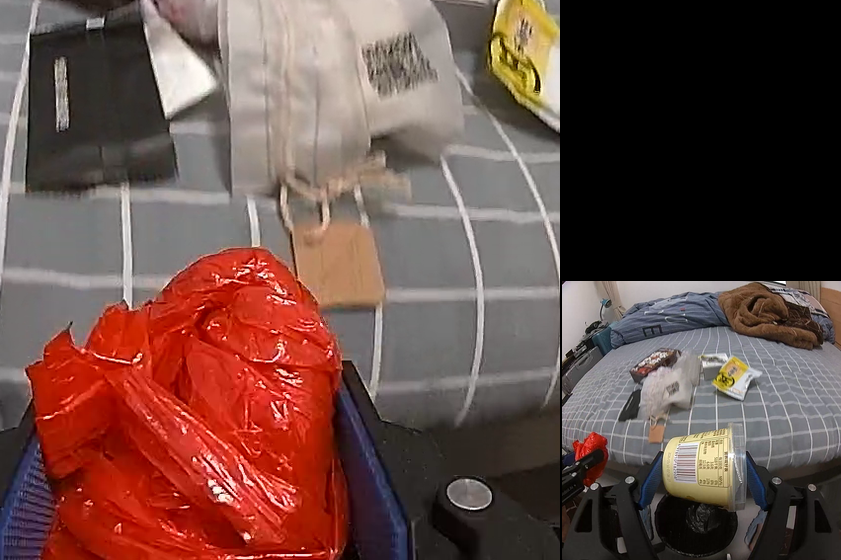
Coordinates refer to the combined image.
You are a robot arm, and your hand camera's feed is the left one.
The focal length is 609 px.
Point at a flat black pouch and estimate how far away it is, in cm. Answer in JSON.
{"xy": [94, 105], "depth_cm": 26.1}
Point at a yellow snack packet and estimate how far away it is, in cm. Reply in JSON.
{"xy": [539, 55], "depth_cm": 31.5}
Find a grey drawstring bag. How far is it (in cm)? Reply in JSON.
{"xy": [342, 74], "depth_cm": 23.6}
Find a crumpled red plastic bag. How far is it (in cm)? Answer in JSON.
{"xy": [191, 467], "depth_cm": 9.1}
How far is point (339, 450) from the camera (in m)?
0.10
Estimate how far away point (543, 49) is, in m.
0.32
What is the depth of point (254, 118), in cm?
23.3
